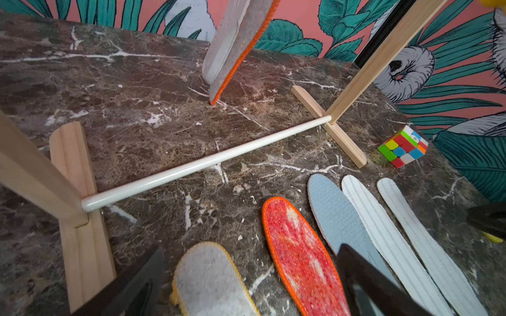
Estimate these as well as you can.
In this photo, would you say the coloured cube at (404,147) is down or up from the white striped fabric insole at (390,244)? up
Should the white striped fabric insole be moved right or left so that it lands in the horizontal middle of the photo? left
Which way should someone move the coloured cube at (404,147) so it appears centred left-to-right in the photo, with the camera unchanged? left
